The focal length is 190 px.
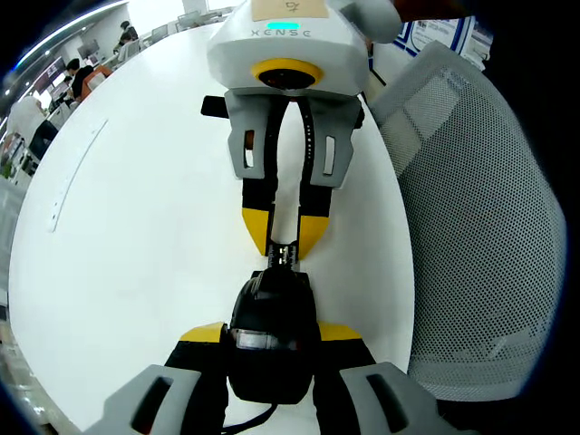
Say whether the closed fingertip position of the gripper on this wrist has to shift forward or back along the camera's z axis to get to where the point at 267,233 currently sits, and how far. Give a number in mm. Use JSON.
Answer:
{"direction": "forward", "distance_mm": 45}

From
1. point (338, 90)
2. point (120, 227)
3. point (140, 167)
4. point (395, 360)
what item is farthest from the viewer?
point (140, 167)

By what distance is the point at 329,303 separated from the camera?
0.162 m

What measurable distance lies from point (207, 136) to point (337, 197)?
0.624 ft

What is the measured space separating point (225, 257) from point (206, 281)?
1.16 inches

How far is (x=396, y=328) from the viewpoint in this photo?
0.151 meters

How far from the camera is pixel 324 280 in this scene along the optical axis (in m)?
0.169

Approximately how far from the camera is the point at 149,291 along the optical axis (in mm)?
162

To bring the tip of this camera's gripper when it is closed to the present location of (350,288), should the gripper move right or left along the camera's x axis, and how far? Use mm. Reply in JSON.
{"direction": "right", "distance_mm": 63}

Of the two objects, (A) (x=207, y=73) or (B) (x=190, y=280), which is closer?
(B) (x=190, y=280)

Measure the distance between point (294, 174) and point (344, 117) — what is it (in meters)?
0.107

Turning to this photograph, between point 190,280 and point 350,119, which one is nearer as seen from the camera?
point 350,119

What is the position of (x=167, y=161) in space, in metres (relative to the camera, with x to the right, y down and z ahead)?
(-0.152, -0.091, 0.217)

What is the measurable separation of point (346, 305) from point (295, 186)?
0.132m

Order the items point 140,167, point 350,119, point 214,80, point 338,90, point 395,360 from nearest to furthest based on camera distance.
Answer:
point 338,90 < point 350,119 < point 395,360 < point 140,167 < point 214,80

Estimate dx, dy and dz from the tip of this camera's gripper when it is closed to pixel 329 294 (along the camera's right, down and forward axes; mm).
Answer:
(42, 2, 49)

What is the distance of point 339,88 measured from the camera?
0.248 ft

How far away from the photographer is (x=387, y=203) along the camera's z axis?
0.197 metres

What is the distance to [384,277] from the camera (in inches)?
6.66

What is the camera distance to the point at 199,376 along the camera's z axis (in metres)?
0.051

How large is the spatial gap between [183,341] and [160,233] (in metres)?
0.147

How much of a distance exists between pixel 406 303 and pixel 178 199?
27.6 centimetres

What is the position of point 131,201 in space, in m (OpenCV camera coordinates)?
(-0.195, -0.036, 0.197)

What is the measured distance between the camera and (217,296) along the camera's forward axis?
0.163m

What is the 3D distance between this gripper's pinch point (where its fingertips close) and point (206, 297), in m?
0.087

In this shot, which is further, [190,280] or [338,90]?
[190,280]

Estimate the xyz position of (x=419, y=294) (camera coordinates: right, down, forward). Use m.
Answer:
(0.166, 0.078, 0.174)
